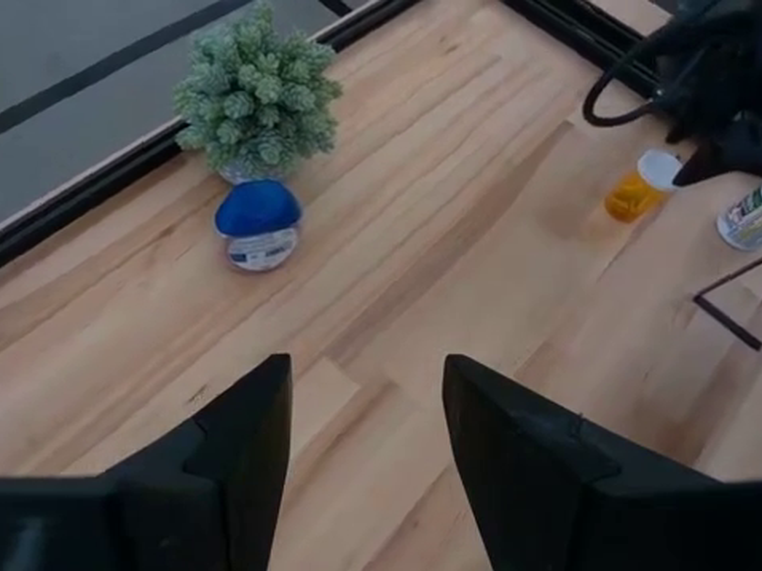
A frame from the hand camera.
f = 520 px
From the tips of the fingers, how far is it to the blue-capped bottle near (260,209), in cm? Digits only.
31.1

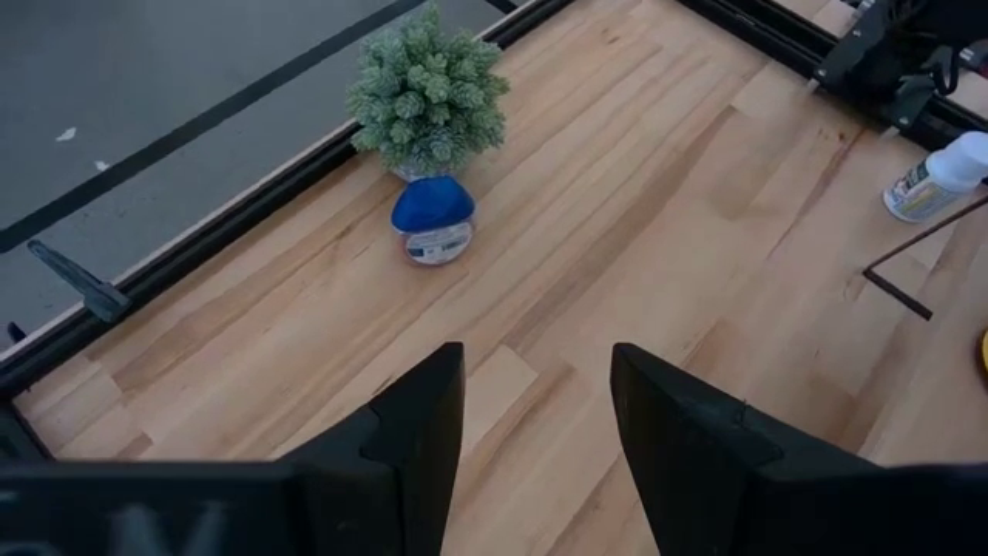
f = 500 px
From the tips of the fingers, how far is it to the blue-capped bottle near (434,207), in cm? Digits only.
31.1

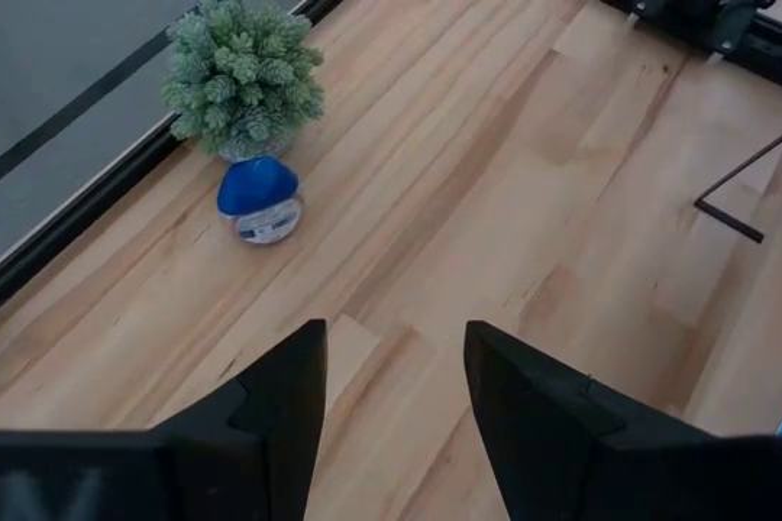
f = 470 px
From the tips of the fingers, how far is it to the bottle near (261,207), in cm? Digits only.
30.2

